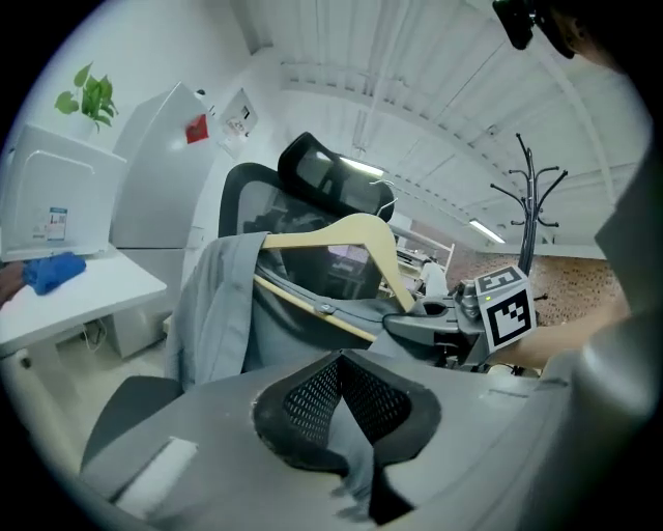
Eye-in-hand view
### distance camera the spot at pixel (x=397, y=172)
A: 2.63 m
B: 3.90 m
C: 5.79 m
A

### How far does the camera sit from the spot at pixel (x=412, y=272)?
A: 4.28 m
B: 1.79 m
C: 2.77 m
C

### How far from the camera would you say the spot at pixel (x=354, y=132) is?
A: 1.29 m
B: 0.85 m
C: 1.95 m
D: 2.95 m
C

### Calculate the distance from the spot at pixel (x=438, y=224) to the spot at pixel (x=334, y=129).
A: 3.12 m
B: 5.66 m
A

### What depth does the camera see the spot at pixel (x=334, y=129) at?
A: 2.01 m
B: 3.93 m
C: 2.81 m
D: 1.43 m
A

### Does the camera see the spot at pixel (x=431, y=290) at a greater distance than the spot at pixel (x=456, y=194)?
A: Yes
B: No
B

